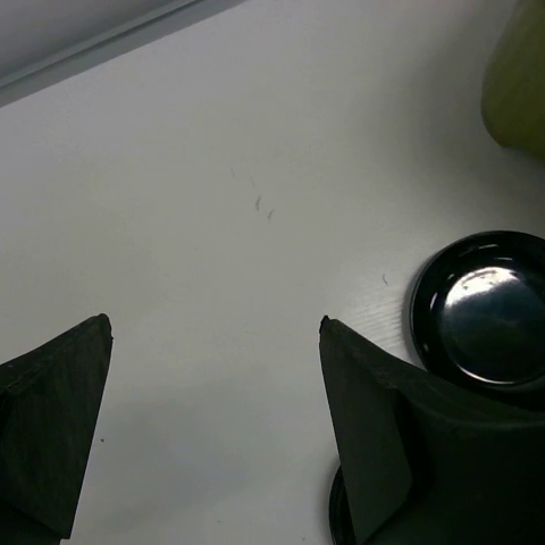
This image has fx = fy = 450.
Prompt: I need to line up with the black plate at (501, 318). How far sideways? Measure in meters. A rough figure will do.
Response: 0.23 right

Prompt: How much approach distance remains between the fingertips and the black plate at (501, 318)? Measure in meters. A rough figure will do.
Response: 0.12

